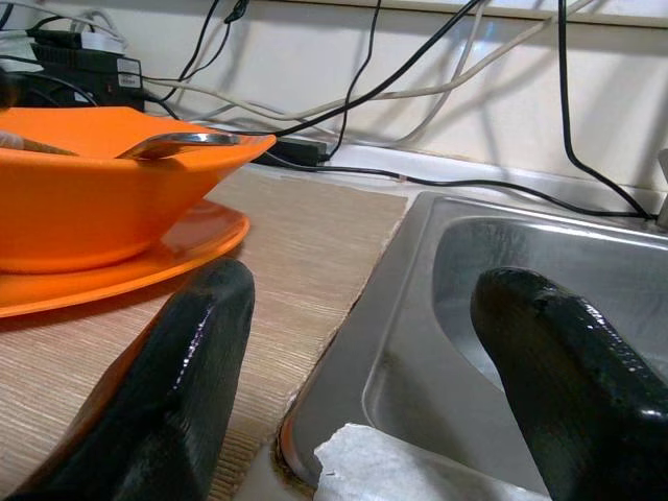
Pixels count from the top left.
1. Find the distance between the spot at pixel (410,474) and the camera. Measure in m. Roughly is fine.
0.10
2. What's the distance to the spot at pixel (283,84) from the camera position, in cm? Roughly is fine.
56
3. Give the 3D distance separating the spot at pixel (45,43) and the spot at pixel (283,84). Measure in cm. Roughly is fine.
30
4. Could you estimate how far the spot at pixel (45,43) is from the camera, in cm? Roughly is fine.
53
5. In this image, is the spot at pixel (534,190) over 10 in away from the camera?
yep
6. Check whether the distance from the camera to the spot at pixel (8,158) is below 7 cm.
nope
